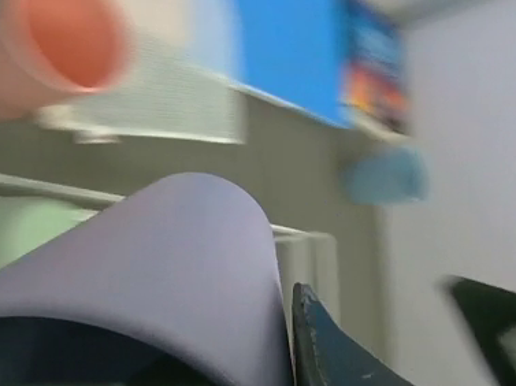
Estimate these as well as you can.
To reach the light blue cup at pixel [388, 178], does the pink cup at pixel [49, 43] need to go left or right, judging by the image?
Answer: Right
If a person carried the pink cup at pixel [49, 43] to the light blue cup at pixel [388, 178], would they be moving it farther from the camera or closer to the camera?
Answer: Farther
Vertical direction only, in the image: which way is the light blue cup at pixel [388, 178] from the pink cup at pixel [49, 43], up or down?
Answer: Down
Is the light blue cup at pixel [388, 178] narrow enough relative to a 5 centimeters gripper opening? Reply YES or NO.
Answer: NO
